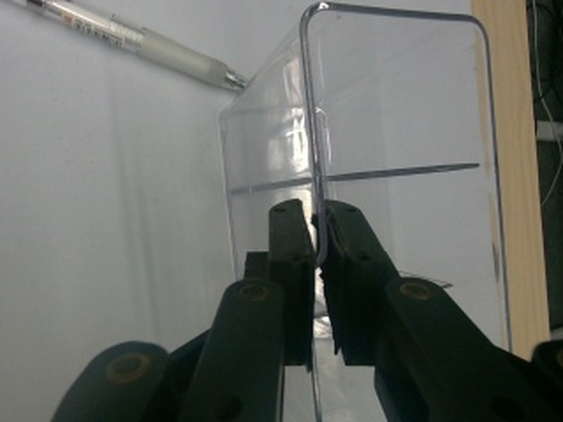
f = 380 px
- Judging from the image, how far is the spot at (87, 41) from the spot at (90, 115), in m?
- 0.031 m
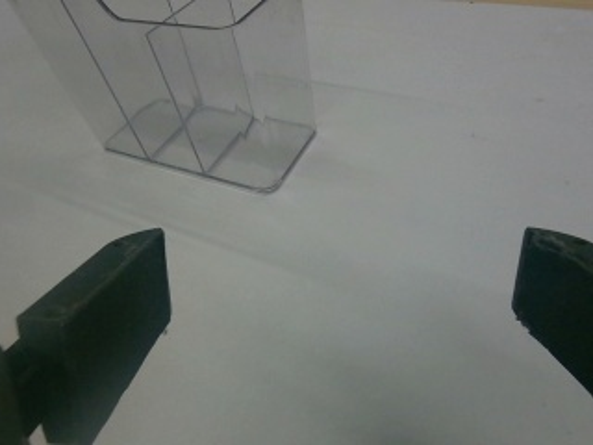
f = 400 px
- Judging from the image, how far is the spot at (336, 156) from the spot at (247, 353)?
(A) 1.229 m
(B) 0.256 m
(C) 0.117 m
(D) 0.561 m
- (C)
